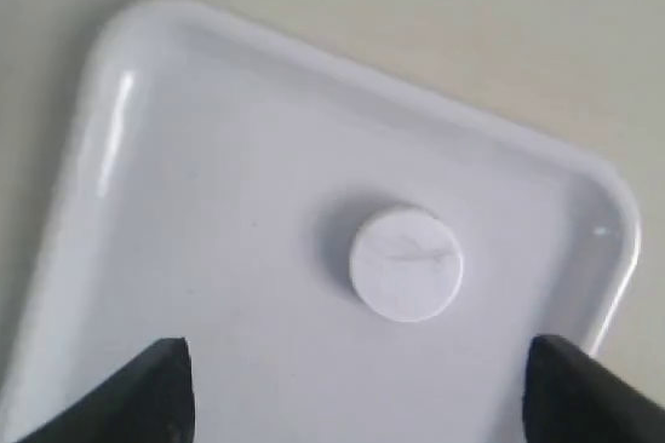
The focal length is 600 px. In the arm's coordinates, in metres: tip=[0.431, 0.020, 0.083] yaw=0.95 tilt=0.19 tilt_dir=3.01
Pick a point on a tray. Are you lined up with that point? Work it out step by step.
Tray: pixel (236, 150)
Spot straight below the gripper: (377, 266)
Offset right in the image: about -0.052 m
Offset up in the image: about 0.038 m
Image right, in the arm's axes = (cos(yaw), sin(yaw)) = (cos(0.95), sin(0.95)) = (0.582, 0.813)
Image up, in the arm's axes = (-sin(yaw), cos(yaw)) = (-0.813, 0.582)
Move = offset right * image right + offset up * image up = -0.052 * (0.582, 0.813) + 0.038 * (-0.813, 0.582) = (-0.061, -0.020) m
New position = tip + move = (0.431, 0.020) + (-0.061, -0.020) = (0.370, 0.000) m
Length of the move = sqrt((-0.061)^2 + (-0.020)^2) = 0.064 m
Lined up (within 0.02 m)? 0.064 >= 0.02, so no
